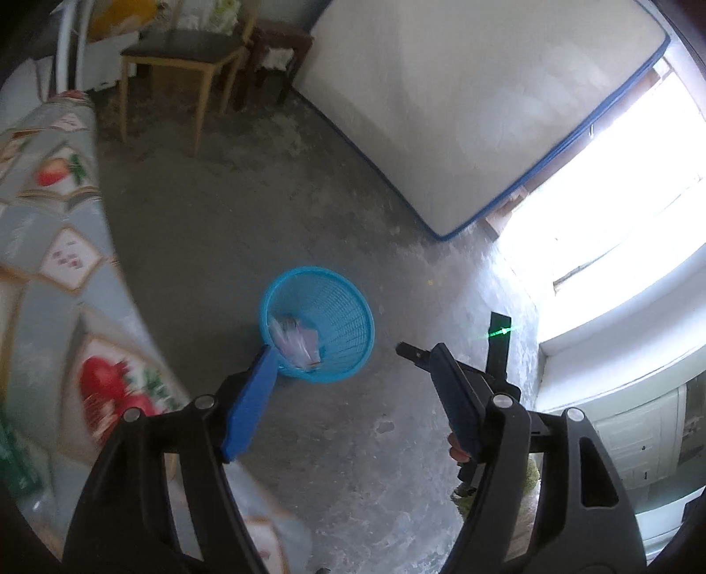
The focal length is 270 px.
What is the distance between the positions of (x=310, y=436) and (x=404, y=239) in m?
0.86

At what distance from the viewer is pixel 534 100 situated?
729mm

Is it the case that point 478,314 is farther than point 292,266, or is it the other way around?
point 478,314

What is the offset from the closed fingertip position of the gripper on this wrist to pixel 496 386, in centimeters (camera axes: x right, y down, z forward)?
(16.1, 8.4, 13.0)

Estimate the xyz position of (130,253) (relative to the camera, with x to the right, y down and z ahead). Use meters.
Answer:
(-0.637, -0.079, 0.575)

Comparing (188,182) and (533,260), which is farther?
(533,260)

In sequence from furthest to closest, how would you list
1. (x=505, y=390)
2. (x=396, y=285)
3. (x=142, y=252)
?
(x=396, y=285) → (x=142, y=252) → (x=505, y=390)

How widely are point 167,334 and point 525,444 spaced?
2.378 feet

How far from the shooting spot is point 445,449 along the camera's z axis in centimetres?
77.4

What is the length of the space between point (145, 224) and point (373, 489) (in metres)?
1.03

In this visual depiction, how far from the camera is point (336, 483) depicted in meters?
0.58

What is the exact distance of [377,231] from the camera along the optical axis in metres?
1.10

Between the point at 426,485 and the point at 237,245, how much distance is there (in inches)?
38.40

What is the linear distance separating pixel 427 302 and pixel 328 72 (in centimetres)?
132.0

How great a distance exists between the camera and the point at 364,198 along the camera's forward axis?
3.788 feet

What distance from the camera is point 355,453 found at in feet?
2.11

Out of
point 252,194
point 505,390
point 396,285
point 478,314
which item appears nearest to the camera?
point 505,390

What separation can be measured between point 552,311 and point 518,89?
164.7cm

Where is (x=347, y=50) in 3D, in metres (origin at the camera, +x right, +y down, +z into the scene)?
(-0.040, -1.218, 1.048)

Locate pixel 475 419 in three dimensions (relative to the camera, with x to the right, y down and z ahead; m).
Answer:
(0.039, 0.044, 0.073)

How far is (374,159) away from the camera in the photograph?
4.230 ft

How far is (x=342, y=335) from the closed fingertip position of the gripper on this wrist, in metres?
0.56

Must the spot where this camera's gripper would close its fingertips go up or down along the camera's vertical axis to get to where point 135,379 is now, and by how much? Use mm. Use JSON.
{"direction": "down", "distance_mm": 43}

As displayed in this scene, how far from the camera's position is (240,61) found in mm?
811

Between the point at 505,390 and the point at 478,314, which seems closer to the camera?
the point at 505,390

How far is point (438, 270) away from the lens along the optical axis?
1.18 metres

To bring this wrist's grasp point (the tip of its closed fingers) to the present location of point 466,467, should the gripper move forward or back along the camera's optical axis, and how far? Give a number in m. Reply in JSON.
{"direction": "forward", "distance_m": 0.115}
